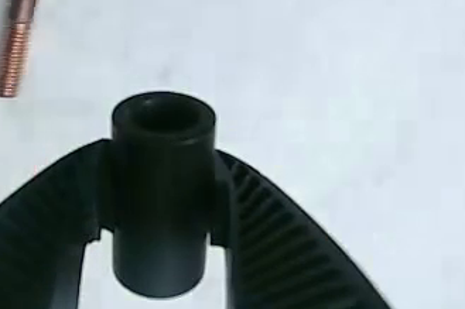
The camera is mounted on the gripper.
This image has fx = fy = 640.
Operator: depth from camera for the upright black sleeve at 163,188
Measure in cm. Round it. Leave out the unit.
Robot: 12
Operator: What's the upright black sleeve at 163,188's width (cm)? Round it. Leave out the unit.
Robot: 2
